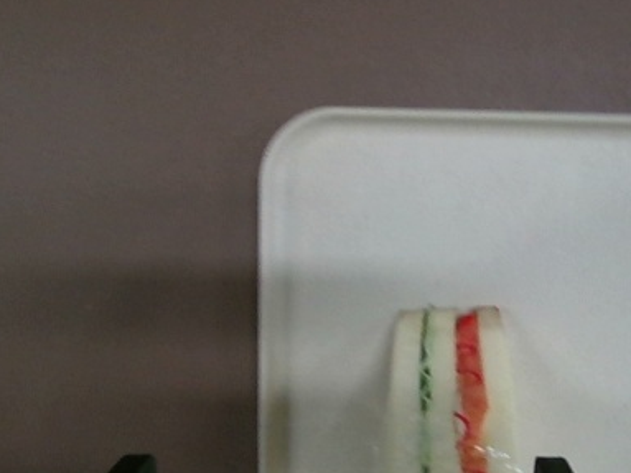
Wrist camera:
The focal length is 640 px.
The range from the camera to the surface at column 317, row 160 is 30.2 centimeters.
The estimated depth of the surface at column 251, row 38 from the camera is 30.6 centimeters.
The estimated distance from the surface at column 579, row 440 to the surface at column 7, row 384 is 28.2 centimeters.
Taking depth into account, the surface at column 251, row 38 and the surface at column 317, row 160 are 6.4 centimeters apart.
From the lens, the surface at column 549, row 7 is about 28.6 centimeters away.
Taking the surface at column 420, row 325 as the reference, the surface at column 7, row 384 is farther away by 4.5 centimeters.
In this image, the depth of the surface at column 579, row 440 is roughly 29.2 centimeters.
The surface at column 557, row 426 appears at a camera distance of 29.3 centimeters.
